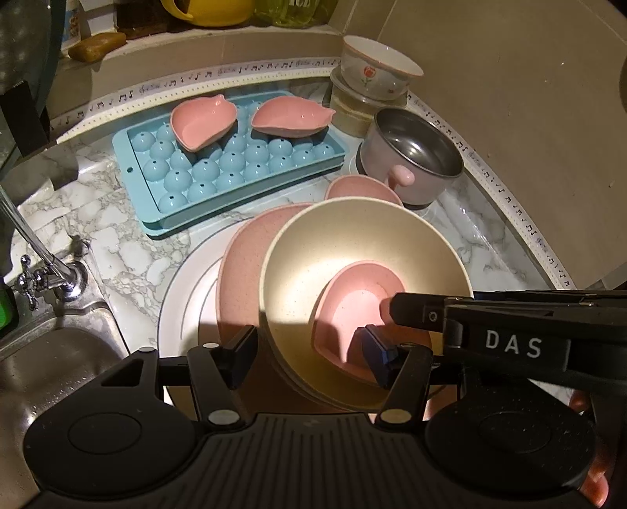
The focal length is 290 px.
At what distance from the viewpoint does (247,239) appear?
21.4 centimetres

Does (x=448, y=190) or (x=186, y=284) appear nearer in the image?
(x=186, y=284)

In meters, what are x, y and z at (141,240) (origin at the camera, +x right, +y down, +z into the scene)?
(-0.152, -0.018, 0.234)

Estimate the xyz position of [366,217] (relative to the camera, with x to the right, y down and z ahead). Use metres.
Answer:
(0.031, -0.024, 0.159)

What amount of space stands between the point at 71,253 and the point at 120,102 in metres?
0.162

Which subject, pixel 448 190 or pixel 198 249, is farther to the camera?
pixel 448 190

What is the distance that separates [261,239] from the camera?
0.220 meters

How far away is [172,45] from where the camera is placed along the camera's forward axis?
0.703ft

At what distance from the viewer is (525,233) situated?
0.319 metres

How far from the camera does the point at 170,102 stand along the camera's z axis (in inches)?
10.14

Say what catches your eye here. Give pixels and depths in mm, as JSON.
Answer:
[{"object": "white plate", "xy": [183, 289], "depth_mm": 197}]

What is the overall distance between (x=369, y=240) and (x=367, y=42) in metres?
0.323

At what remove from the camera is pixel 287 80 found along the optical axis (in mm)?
339

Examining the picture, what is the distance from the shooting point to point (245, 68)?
0.977 ft

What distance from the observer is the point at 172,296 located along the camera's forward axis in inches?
7.40

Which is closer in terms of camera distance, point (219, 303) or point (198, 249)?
point (219, 303)

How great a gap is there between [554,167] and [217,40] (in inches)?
16.63

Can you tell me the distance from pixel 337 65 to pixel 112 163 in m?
0.339
